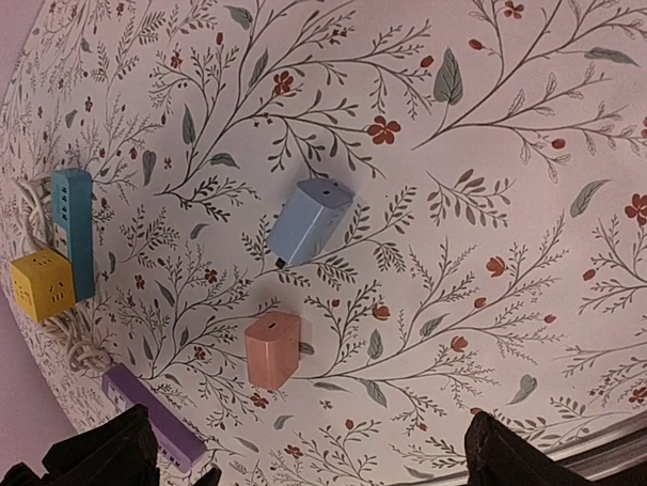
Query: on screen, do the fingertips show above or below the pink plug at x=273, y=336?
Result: The fingertips appear below the pink plug at x=273, y=336 in the picture.
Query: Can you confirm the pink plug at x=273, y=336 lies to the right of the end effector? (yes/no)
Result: No
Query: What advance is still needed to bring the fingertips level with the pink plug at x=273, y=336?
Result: 13 cm from the fingertips.
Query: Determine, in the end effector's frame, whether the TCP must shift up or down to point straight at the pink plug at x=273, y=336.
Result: It's down.
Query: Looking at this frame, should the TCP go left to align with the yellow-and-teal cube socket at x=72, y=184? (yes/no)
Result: Yes
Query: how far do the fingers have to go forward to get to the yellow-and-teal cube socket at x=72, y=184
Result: 26 cm forward.
